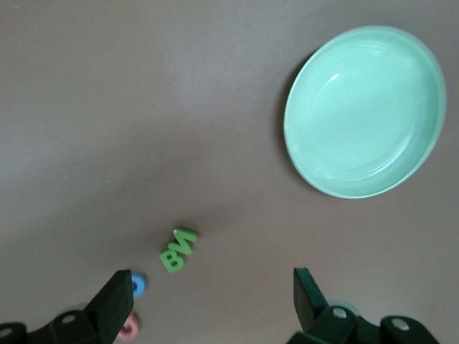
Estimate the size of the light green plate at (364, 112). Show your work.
True size ≈ 20.4 cm
Opposite edges: (301, 175), (428, 48)
Size in the image = sqrt((428 - 301)^2 + (175 - 48)^2) = 180 px
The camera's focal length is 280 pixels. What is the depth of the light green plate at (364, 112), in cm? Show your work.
Distance from the camera = focal length * true size / size in the image = 280 * 20.4 / 180 = 31.7 cm
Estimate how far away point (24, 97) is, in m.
0.302
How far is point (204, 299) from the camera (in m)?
0.392
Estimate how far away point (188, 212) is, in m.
0.357
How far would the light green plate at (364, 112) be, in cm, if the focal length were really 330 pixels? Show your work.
Distance from the camera = focal length * true size / size in the image = 330 * 20.4 / 180 = 37.4 cm
